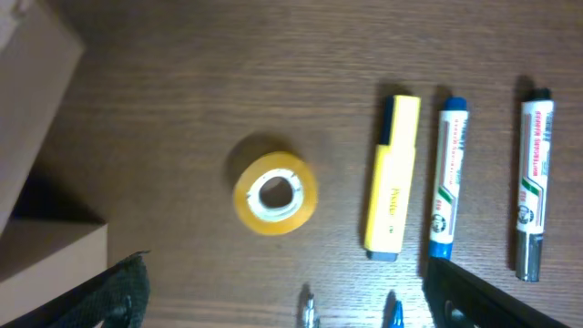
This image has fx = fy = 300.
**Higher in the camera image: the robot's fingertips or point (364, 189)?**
point (364, 189)

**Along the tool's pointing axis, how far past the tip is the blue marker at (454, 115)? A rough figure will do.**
5 inches

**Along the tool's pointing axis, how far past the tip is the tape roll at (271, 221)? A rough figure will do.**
4 inches

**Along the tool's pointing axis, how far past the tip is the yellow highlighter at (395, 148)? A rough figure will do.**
4 inches

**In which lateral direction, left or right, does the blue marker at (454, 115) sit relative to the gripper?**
right

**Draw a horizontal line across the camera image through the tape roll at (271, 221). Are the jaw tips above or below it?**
below

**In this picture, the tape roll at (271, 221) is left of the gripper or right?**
left

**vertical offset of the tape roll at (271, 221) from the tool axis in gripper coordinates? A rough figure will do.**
down by 2 inches

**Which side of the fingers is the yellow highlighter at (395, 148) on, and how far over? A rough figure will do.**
right by 3 inches

